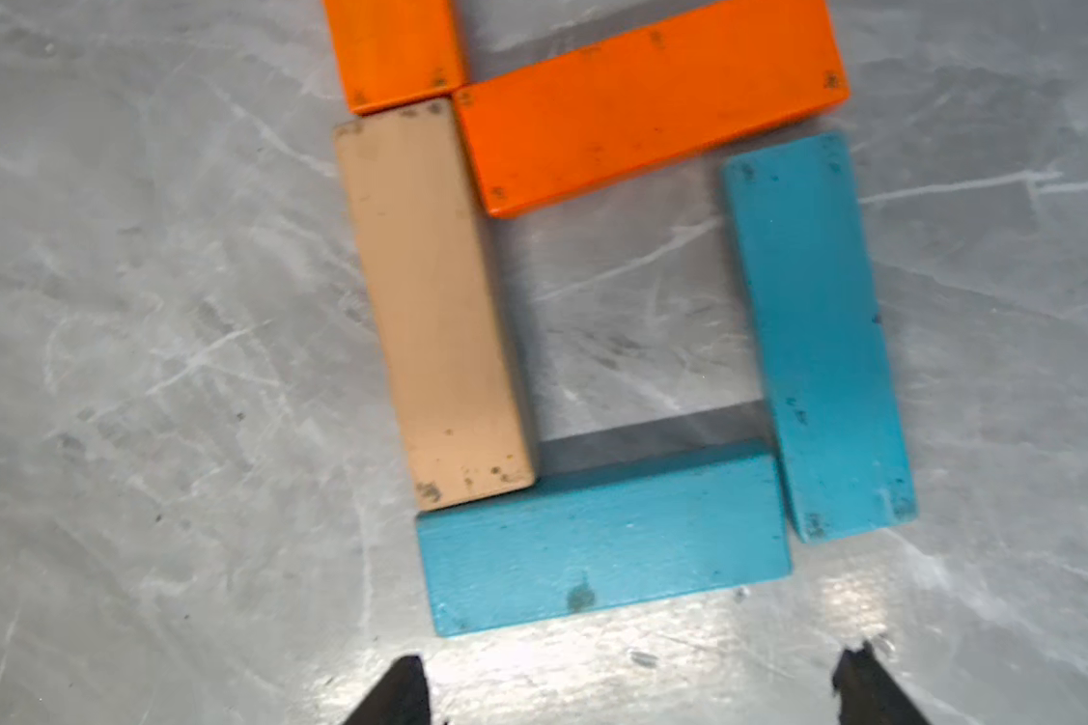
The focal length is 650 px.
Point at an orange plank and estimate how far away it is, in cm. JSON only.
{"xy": [736, 67], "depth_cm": 15.3}
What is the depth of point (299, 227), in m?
0.173
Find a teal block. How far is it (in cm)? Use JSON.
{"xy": [627, 534], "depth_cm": 15.9}
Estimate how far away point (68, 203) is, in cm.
17.4
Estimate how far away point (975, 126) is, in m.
0.168
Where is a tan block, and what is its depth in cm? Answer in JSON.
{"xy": [427, 256], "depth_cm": 15.6}
